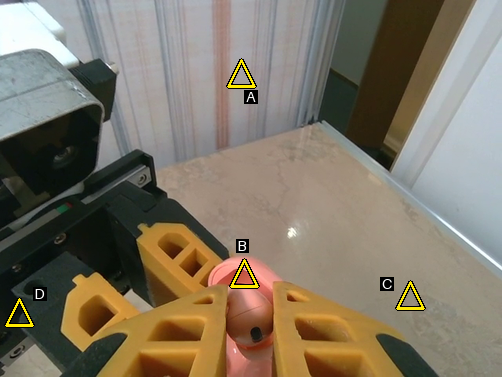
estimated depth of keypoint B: 4.2 inches.
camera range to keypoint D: 4.7 inches.
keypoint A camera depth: 26.6 inches.
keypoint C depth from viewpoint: 18.4 inches.
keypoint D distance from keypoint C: 19.5 inches.
